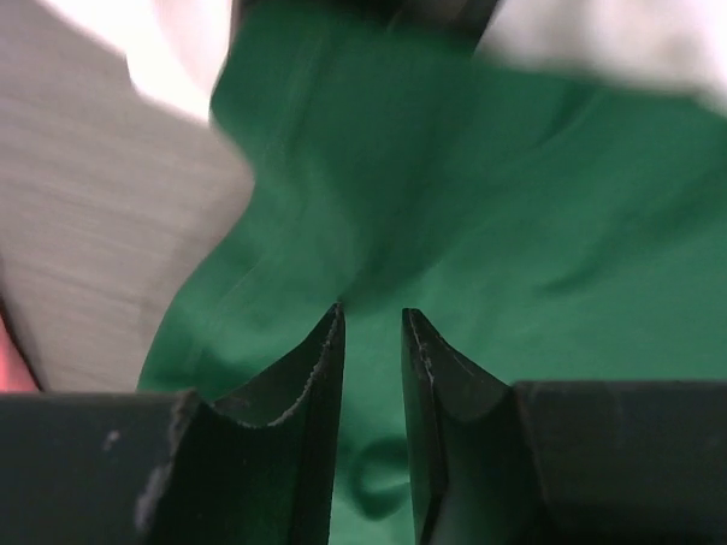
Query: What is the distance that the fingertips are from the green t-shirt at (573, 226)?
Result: 74 mm
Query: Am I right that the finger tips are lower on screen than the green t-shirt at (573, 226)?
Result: yes
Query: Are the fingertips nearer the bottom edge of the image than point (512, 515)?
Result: no
